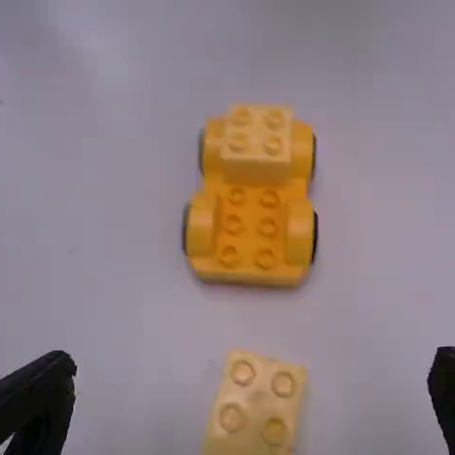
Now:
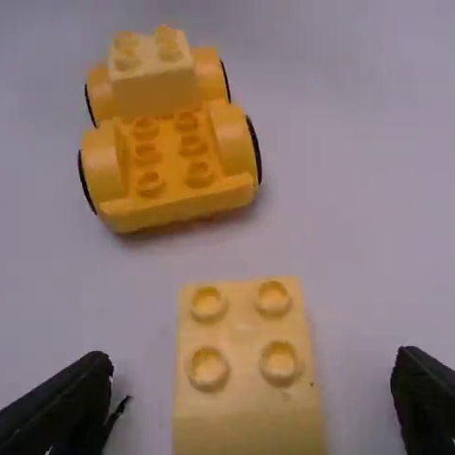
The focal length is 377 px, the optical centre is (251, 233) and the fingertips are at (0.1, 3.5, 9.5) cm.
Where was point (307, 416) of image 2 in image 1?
out of view
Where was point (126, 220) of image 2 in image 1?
[208, 274]
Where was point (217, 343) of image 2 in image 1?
[241, 403]
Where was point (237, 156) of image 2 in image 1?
[296, 255]
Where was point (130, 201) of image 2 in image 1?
[213, 262]
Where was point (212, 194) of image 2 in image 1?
[271, 276]
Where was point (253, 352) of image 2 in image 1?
[260, 418]
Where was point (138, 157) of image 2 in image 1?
[226, 226]
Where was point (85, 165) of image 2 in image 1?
[188, 222]
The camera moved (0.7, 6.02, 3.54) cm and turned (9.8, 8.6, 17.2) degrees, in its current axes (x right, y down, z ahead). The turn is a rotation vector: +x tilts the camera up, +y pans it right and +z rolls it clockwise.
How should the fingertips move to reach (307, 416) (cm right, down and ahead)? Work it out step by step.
Match in image 1: out of view, so can't triangulate
Depth: about 8.1 cm
Right of the camera = (x - centre x) * depth / focal length = (307 - 251) * 8.1 / 377 = 1.2 cm
Down from the camera = (y - centre y) * depth / focal length = (416 - 233) * 8.1 / 377 = 3.9 cm
From the fingertips = (right, down, depth) - fingertips = (1.2, 3.9, 8.1) - (0.1, 3.5, 9.5) = (1.1, 0.4, -1.4) cm
If I closed now, would that point be between the fingertips? yes
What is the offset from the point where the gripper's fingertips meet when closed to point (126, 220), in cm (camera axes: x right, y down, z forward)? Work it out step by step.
Match in image 1: (208, 274)
Lens distortion: small
With the camera's turn undone = (208, 274) rotated by (-9.8, -8.6, -17.2) degrees = (172, 363)
Disparity in y = 363 - 220 = 143 px
Pixels from centre = 363 - 233 = 130 px
Depth = (focal length * move down - pixels from centre * move ahead) / disparity = (377 * 6.02 - 130 * 3.54) / 143 = (2269.54 - 460.2) / 143 = 1809.34 / 143 = 12.7 cm
Right of the camera = (x - centre x) * depth / focal length = (126 - 251) * 12.7 / 377 = -4.2 cm
Down from the camera = (y - centre y) * depth / focal length = (220 - 233) * 12.7 / 377 = -0.4 cm
From the fingertips = (right, down, depth) - fingertips = (-4.2, -0.4, 12.7) - (0.1, 3.5, 9.5) = (-4.3, -3.9, 3.2) cm
If I closed now, would that point be between the fingertips? no
